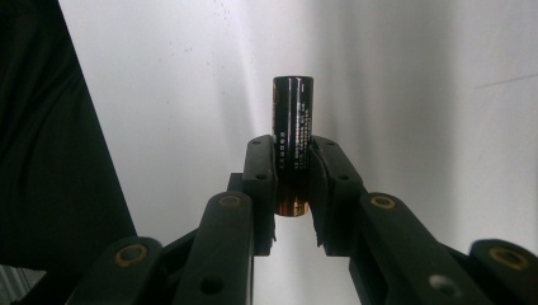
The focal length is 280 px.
width (the black-and-copper battery @ (292, 87)): 0.013 m
the black-and-copper battery @ (292, 87) size along longest axis: 0.053 m
